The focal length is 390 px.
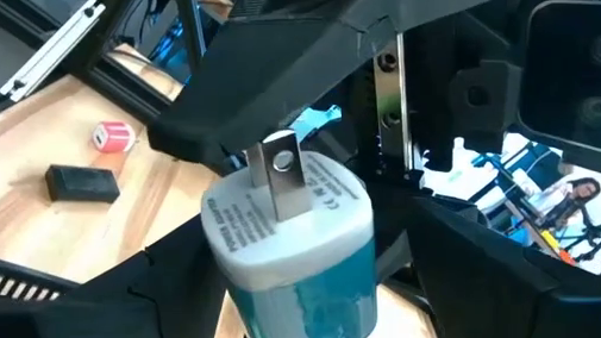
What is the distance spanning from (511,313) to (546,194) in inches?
154.06

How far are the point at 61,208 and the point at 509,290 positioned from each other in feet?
1.266

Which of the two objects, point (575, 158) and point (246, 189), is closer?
point (246, 189)

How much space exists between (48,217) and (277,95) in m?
0.357

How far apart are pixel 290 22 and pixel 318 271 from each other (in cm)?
4.5

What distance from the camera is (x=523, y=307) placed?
6.3cm

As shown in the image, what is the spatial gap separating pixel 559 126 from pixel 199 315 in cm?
11.5

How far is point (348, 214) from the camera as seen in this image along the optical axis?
68 mm

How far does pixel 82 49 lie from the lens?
1.570 ft

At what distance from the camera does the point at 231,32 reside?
7.6cm

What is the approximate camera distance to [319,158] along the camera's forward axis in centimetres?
7.9

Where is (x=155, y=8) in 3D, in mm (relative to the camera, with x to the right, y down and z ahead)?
(-583, -643, 1517)

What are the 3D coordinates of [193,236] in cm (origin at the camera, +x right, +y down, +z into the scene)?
(-2.2, 1.4, 8.1)

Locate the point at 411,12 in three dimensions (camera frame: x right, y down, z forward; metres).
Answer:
(0.023, -0.033, 0.081)

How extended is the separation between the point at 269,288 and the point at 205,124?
30mm

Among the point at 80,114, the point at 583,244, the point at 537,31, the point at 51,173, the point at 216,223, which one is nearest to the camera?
the point at 216,223

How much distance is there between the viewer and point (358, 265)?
0.071 meters

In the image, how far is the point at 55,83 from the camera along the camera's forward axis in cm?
46.7

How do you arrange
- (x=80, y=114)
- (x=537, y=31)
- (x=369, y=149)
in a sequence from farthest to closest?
(x=80, y=114) → (x=369, y=149) → (x=537, y=31)

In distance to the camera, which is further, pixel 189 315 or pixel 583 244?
pixel 583 244

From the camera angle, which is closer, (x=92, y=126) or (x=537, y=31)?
(x=537, y=31)

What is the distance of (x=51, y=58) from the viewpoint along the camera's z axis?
0.423m

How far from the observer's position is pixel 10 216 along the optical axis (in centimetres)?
31.5
